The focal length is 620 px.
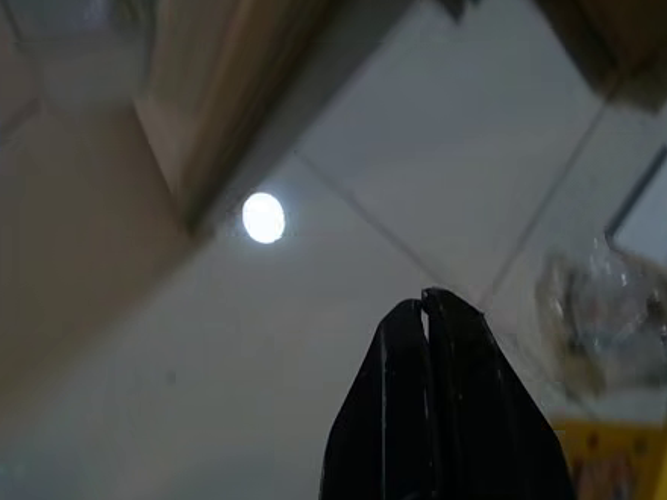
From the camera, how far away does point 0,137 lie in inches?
32.00

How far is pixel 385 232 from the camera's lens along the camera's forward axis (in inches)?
35.23

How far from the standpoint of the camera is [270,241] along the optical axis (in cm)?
85.0

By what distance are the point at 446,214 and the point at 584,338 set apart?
29.9cm

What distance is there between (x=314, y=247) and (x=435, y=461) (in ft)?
2.60

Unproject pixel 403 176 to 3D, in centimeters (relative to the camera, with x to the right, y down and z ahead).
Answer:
(10.7, -11.2, 92.2)

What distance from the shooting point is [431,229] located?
918 mm

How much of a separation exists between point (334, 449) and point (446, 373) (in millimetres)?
17

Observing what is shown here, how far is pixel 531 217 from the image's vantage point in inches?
38.66

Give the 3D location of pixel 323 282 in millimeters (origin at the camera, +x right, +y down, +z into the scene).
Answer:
(-12, 44, 859)

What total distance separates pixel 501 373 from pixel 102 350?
2.661 ft

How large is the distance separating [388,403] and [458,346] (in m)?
0.01

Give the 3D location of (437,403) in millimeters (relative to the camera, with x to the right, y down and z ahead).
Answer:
(13, 20, 80)

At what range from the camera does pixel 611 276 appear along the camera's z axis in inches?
39.72

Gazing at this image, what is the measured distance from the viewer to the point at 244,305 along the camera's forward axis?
0.84 metres

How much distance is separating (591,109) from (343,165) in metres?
0.51

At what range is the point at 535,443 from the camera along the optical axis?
75mm

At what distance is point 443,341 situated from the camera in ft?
0.29
